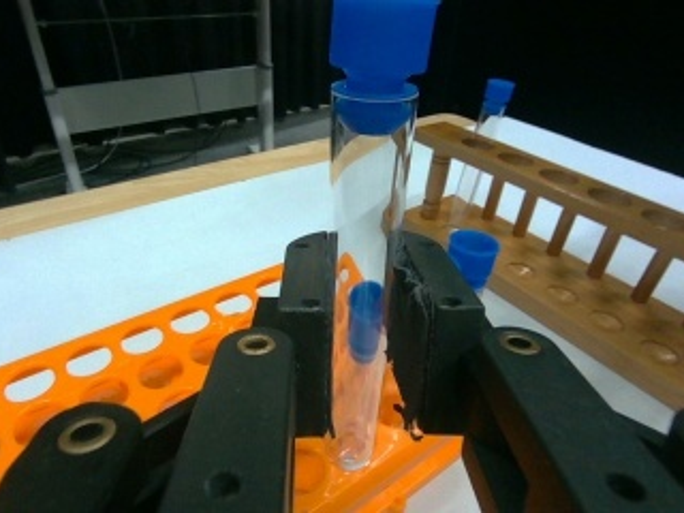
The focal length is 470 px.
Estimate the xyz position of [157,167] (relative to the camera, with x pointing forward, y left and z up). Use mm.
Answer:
(1868, 762, 365)

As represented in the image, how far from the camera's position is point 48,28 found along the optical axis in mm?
1585

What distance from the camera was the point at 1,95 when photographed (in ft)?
5.633

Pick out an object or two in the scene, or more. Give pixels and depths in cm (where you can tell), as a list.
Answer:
- clear test tube (368,182)
- wooden rack (601,246): 31.1 cm

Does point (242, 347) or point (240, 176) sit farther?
point (240, 176)

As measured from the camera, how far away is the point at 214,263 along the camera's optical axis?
0.330 metres

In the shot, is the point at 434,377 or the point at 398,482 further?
the point at 398,482

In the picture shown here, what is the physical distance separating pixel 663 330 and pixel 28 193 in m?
1.930

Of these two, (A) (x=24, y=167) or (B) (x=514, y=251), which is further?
(A) (x=24, y=167)

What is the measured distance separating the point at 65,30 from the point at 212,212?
1.707 metres

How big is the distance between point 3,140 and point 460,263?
7.272 feet

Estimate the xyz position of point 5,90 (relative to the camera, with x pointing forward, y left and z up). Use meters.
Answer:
(1.719, 1.308, 0.644)

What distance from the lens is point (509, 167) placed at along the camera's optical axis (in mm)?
290

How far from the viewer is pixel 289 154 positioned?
1.814 ft

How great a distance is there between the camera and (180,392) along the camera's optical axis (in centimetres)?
17.9

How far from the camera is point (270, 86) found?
177.3 centimetres

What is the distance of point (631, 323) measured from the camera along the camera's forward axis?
28.4 centimetres

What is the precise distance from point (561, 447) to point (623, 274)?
345 mm
